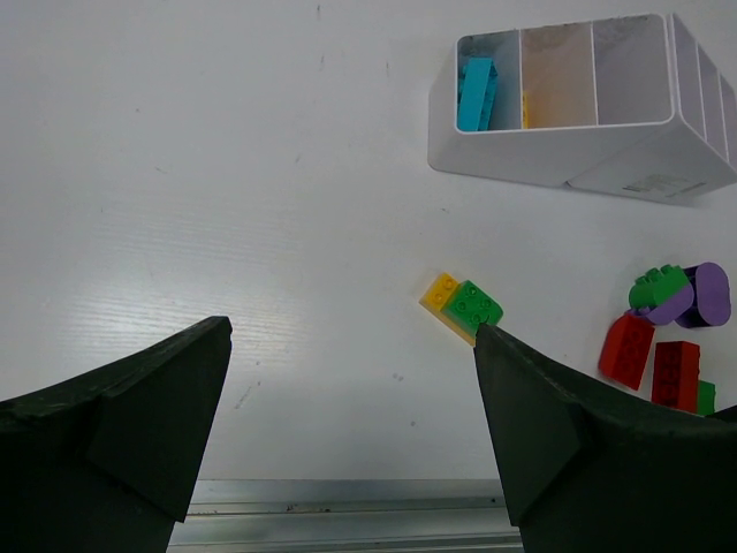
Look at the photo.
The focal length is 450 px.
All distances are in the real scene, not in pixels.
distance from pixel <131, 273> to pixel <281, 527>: 23.2 centimetres
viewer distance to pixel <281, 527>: 34.9 centimetres
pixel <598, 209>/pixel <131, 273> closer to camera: pixel <131, 273>
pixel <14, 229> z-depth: 34.8 centimetres
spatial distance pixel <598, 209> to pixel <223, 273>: 37.2 centimetres
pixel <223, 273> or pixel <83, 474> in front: pixel <83, 474>
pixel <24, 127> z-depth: 36.3 centimetres
